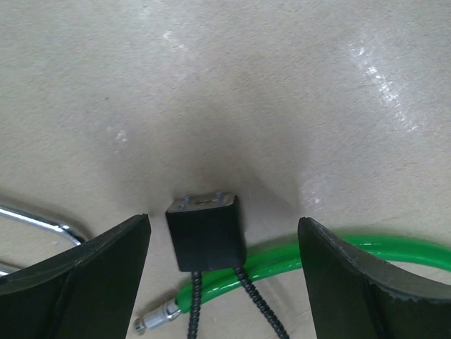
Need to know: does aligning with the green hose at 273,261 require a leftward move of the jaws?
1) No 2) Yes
1) No
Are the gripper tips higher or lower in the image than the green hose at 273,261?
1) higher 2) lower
1) higher
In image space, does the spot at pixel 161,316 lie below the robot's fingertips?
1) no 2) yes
2) yes
